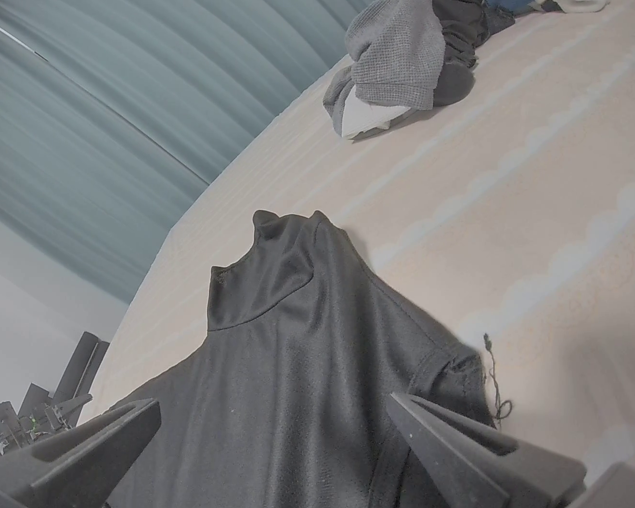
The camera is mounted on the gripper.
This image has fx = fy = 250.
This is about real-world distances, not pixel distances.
Euclidean distance point (57, 286) to point (271, 74) ... 241.4 cm
depth to point (303, 113) ... 66.6 cm
point (300, 134) depth estimate ... 53.5 cm
distance camera to point (271, 74) ... 116.5 cm
point (57, 286) or point (295, 166) farther away ... point (57, 286)
lens-to-point (143, 231) distance ... 158.2 cm
point (158, 342) observed depth ... 36.4 cm
point (303, 113) ↔ point (295, 166) distance ... 35.1 cm
